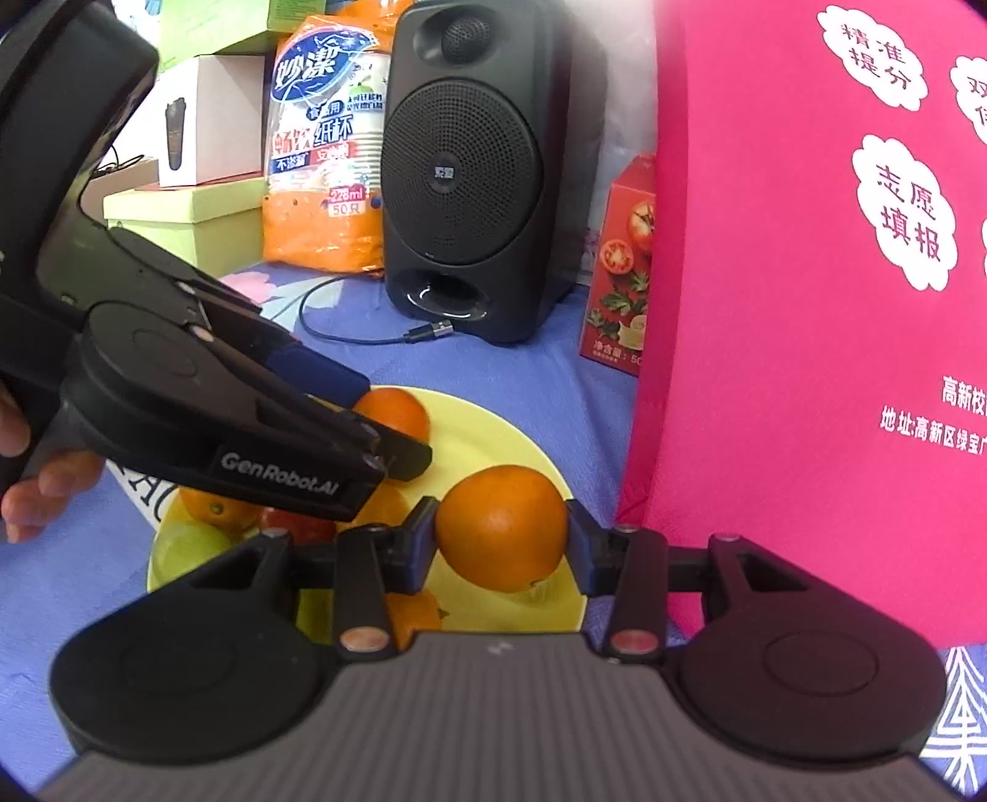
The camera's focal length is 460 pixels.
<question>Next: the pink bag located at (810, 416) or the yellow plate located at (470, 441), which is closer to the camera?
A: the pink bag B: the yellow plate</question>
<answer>A</answer>
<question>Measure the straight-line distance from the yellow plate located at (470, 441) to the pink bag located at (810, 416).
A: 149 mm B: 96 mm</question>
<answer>A</answer>
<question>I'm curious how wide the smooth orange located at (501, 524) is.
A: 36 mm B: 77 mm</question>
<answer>A</answer>
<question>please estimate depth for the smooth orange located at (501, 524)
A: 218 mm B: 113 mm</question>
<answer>B</answer>
